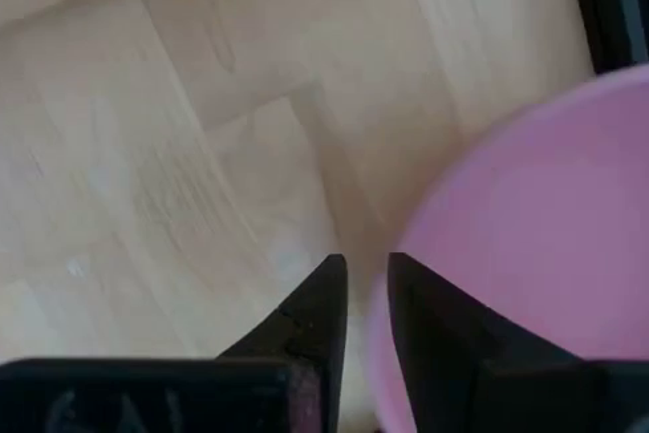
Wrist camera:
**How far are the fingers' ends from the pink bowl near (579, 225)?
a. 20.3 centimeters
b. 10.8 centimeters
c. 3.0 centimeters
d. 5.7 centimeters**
b.

